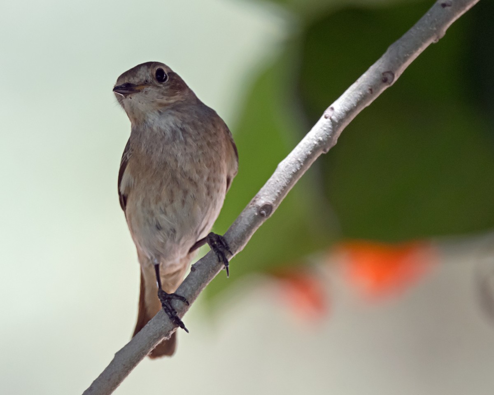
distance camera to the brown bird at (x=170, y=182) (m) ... 0.35
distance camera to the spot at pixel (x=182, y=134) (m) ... 0.34
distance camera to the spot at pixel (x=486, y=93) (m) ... 0.36
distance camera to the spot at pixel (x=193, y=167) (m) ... 0.34
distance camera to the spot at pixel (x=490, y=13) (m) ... 0.36
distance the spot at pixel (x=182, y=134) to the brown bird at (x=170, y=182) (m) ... 0.02
